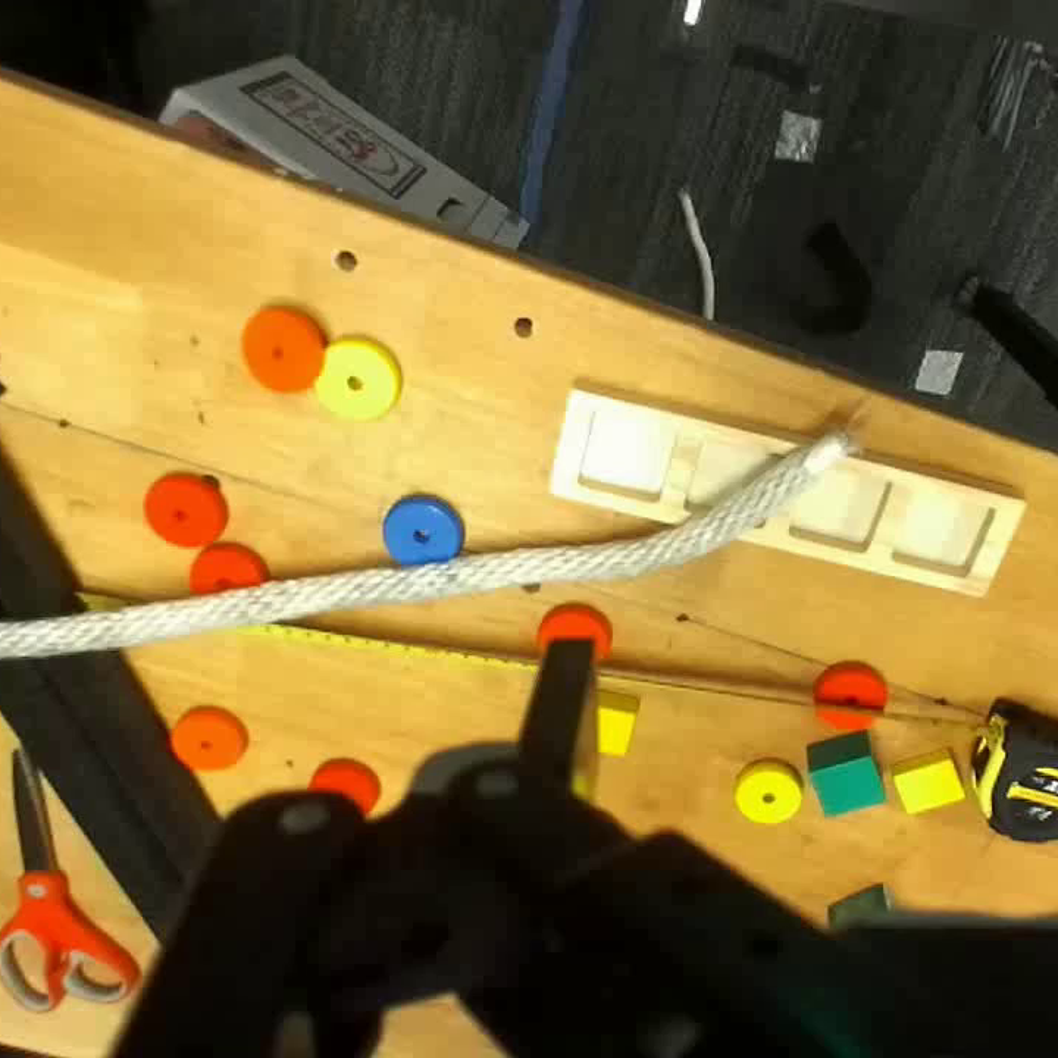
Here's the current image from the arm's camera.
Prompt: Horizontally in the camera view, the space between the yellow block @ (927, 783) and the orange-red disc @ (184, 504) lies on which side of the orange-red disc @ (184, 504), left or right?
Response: right

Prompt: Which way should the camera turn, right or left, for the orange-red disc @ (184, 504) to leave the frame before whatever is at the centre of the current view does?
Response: right

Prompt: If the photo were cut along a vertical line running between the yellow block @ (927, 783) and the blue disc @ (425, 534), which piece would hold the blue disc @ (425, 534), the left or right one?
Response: left

